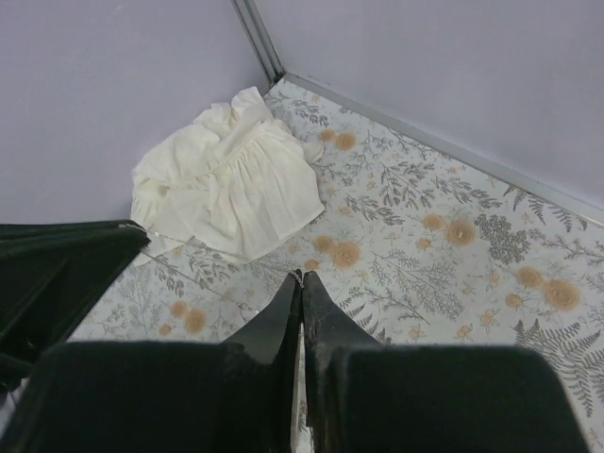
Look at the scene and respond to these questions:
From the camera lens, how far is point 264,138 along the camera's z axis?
647 mm

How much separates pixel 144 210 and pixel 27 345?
0.554 meters

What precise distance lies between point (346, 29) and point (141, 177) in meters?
0.442

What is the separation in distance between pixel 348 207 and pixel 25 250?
490 mm

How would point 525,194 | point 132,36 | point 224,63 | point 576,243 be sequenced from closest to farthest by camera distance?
1. point 576,243
2. point 525,194
3. point 132,36
4. point 224,63

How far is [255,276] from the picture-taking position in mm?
601

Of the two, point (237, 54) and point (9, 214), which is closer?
point (9, 214)

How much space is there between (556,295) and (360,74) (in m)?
0.453

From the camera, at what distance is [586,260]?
1.572 ft

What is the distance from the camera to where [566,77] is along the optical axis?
15.71 inches

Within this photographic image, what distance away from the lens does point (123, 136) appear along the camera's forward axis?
65.5 cm

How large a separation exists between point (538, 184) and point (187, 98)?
628 millimetres

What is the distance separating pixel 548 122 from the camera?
0.459 metres

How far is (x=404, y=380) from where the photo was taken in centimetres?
3.2

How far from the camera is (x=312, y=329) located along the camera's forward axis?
0.284 feet

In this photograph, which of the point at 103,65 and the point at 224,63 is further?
the point at 224,63

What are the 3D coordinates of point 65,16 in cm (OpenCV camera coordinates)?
(-33.1, -29.6, 50.4)

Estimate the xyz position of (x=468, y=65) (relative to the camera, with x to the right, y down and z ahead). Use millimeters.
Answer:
(210, -213, 472)

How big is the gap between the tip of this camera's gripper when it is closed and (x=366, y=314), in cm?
40.0

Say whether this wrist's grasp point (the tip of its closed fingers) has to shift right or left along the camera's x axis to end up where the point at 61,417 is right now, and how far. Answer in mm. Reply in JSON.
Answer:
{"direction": "left", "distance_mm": 20}

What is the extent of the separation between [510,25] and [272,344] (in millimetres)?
462

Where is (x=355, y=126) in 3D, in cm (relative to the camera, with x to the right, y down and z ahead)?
(9.2, -19.0, 67.7)

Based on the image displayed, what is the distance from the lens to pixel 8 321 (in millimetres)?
166

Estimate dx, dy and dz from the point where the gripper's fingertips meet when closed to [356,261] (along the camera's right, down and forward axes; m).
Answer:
(0.078, 0.029, 0.415)

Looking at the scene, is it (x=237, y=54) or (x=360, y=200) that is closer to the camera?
(x=360, y=200)

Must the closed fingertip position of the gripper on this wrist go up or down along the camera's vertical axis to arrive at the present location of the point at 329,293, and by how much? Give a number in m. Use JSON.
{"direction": "down", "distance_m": 0.075}

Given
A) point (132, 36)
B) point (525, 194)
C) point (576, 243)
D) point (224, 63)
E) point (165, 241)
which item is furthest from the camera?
point (224, 63)
